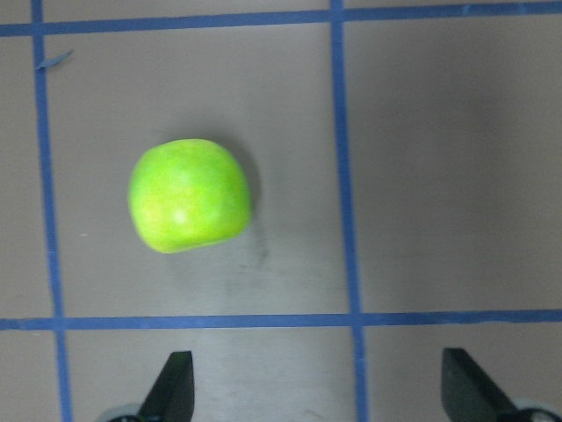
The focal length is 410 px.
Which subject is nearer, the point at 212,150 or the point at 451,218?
the point at 212,150

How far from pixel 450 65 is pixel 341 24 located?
0.090m

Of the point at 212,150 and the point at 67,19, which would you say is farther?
the point at 67,19

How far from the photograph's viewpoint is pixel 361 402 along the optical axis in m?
0.325

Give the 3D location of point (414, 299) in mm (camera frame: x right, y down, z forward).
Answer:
(104, 68, 322)

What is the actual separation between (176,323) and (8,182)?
178 millimetres

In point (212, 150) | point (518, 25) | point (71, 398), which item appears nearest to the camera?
point (212, 150)

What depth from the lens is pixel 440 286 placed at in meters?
0.321

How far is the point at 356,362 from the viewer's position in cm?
32.5

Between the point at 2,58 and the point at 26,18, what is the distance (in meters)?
0.038

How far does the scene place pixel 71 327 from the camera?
0.332 metres

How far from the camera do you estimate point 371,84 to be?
0.318 metres

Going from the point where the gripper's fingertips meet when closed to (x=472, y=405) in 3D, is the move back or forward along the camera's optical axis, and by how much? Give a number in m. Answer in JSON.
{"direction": "back", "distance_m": 0.040}

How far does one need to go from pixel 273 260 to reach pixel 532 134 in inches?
8.84

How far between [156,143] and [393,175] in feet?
0.622

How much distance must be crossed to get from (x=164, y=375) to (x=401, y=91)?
27.2 centimetres

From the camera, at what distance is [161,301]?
32.9cm

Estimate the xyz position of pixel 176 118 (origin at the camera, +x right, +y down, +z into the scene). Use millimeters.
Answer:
(-85, -75, 324)

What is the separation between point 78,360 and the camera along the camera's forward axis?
1.091ft

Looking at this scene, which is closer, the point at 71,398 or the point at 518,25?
the point at 518,25

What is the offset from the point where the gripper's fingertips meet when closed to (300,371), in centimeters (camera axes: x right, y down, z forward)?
(0.1, 7.0, 16.6)

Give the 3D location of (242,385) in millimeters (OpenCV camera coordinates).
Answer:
(-33, 139, 328)

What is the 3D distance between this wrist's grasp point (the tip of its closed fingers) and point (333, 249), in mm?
167

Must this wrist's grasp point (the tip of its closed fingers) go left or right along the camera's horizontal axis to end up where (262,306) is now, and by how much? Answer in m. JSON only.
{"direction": "left", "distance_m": 0.029}

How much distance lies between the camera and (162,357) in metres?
0.330

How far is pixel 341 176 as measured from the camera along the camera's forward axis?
12.65 inches

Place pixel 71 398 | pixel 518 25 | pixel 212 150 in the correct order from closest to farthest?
pixel 212 150, pixel 518 25, pixel 71 398
